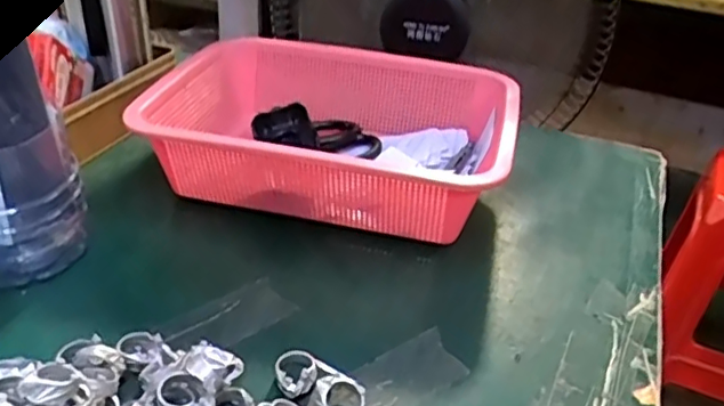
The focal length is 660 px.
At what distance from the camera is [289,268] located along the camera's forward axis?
1.590 feet

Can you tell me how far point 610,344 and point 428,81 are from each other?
0.29m

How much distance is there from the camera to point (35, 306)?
0.44 m

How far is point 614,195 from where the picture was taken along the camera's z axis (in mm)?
591

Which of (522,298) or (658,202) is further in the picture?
(658,202)

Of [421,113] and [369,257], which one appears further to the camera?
[421,113]

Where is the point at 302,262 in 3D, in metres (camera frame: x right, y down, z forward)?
(-0.045, 0.045, 0.488)

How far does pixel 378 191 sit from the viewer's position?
48.4 cm

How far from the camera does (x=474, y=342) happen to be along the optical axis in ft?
1.44

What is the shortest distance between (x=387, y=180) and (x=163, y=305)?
178mm

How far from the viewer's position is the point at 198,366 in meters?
0.36

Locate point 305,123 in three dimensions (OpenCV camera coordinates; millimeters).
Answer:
(-50, -70, 578)

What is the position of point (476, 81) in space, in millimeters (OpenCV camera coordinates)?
(102, -108, 585)

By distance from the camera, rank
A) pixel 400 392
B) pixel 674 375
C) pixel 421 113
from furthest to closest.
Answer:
1. pixel 674 375
2. pixel 421 113
3. pixel 400 392

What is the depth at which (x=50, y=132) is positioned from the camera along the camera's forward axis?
0.47 metres

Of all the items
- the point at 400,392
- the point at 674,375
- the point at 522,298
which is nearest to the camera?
the point at 400,392

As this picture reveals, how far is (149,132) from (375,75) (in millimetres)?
233

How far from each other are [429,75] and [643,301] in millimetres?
270

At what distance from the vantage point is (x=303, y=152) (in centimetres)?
47.6

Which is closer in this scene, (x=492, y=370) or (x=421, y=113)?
(x=492, y=370)

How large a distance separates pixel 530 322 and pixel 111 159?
390 millimetres

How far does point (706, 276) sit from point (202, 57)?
3.510ft

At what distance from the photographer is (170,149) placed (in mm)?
508
